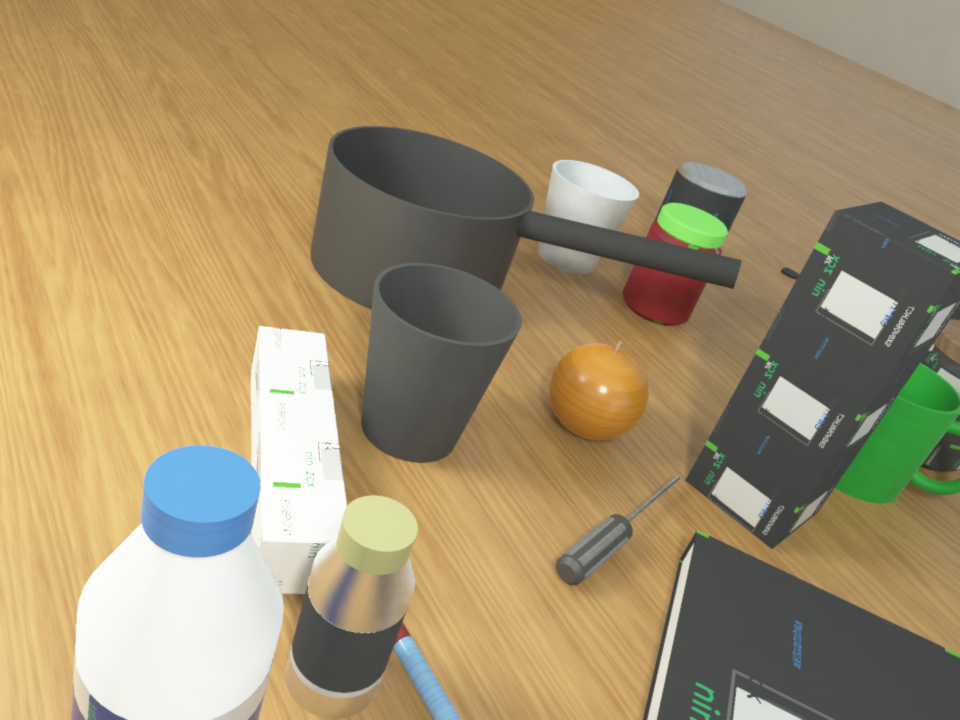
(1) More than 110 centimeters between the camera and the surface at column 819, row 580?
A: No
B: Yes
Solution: A
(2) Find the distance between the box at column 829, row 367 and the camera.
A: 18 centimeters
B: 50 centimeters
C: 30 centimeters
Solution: B
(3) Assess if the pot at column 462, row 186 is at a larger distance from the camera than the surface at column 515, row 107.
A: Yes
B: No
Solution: B
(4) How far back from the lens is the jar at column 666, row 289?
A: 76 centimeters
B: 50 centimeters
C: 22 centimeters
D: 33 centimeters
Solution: A
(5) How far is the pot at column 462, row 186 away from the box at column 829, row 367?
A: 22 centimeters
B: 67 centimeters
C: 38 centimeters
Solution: C
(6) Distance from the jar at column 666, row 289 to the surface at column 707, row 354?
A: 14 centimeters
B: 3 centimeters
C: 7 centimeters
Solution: C
